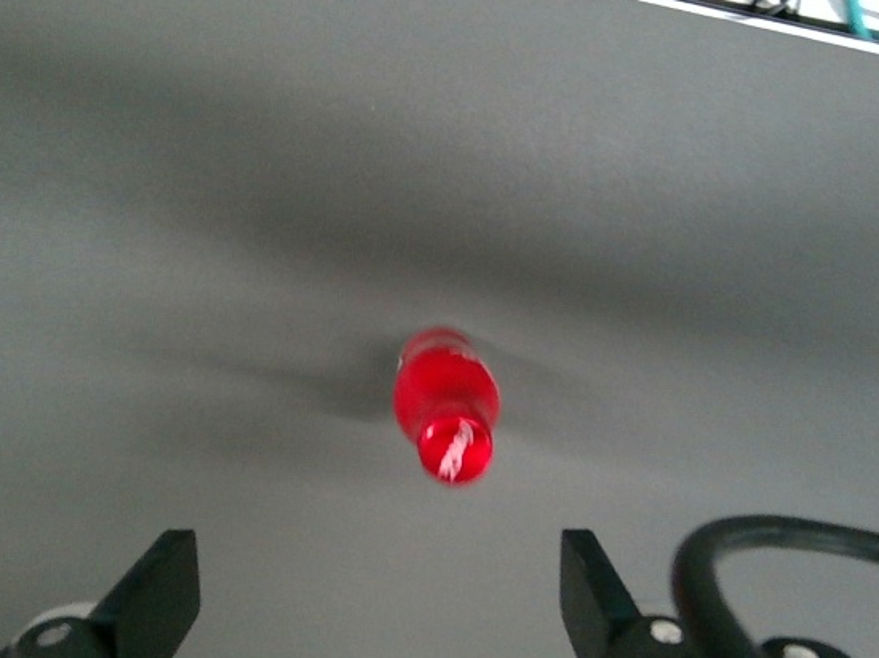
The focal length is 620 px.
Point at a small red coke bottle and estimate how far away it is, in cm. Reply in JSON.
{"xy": [446, 392], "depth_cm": 25.2}
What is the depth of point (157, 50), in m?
0.376
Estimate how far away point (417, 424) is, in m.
0.245
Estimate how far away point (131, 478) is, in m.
0.407
